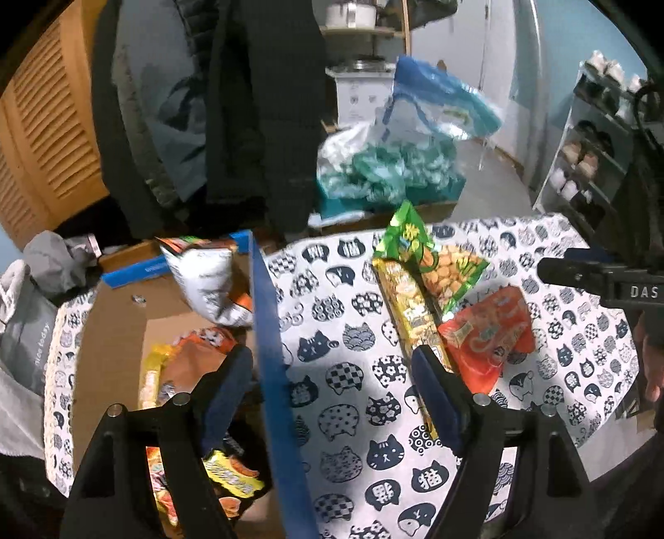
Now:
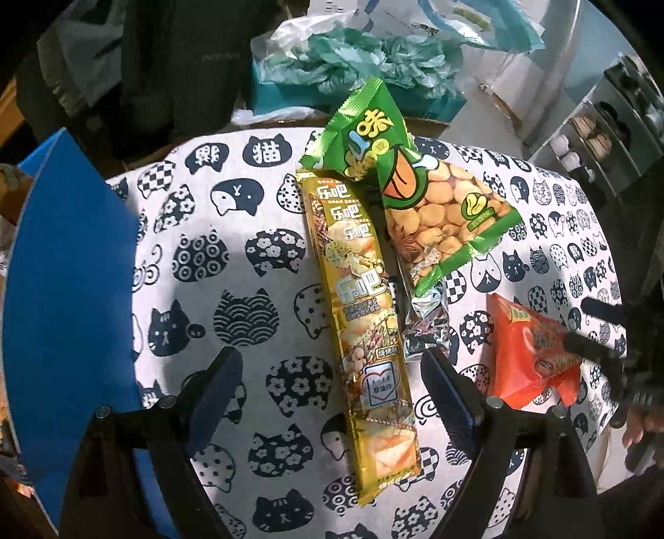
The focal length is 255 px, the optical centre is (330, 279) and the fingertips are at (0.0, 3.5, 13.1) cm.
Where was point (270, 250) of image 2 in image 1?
[364, 303]
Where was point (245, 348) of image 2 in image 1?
[360, 352]
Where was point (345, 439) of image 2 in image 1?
[418, 400]
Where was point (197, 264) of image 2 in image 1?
[328, 312]
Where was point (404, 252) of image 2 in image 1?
[433, 293]
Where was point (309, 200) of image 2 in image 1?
[383, 275]
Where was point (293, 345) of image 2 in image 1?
[384, 350]
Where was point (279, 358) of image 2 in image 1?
[377, 356]
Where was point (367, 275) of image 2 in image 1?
[417, 307]
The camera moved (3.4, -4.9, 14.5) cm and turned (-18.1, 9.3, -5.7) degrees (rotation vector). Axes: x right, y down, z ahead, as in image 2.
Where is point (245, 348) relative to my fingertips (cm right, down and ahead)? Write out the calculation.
In image 1: (360, 352)
Lens distortion: small
With the camera's turn undone = (360, 352) rotated by (18.1, -9.3, 5.7) degrees = (315, 270)
Shift in y = 270 - 348 = -78 px
Pixels from centre = 270 - 279 = -9 px
Depth = (focal length * move down - pixels from centre * move ahead) / shift = (255 * (-4.9) - (-9) * 14.5) / (-78) = (-1249.5 - (-130.5)) / (-78) = -1119 / (-78) = 14.3 cm
Right of the camera: about -5.1 cm
Down from the camera: about 4.1 cm
From the fingertips = (right, down, depth) - fingertips = (-5.1, 4.1, 14.3) - (0.0, 3.5, 13.1) = (-5.1, 0.6, 1.2) cm
If I closed now, would that point be between the fingertips? no
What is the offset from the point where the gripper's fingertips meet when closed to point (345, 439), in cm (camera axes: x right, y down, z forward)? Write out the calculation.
In image 1: (418, 400)
Lens distortion: large, but it mostly cancels out here
With the camera's turn undone = (418, 400) rotated by (18.1, -9.3, 5.7) degrees = (361, 314)
Shift in y = 314 - 439 = -125 px
Pixels from centre = 314 - 279 = 35 px
Depth = (focal length * move down - pixels from centre * move ahead) / shift = (255 * (-4.9) - 35 * 14.5) / (-125) = (-1249.5 - 507.5) / (-125) = -1757 / (-125) = 14.1 cm
Right of the camera: about 1.0 cm
Down from the camera: about 10.3 cm
From the fingertips = (right, down, depth) - fingertips = (1.0, 10.3, 14.1) - (0.0, 3.5, 13.1) = (1.0, 6.8, 1.0) cm
If I closed now, would that point be between the fingertips? no
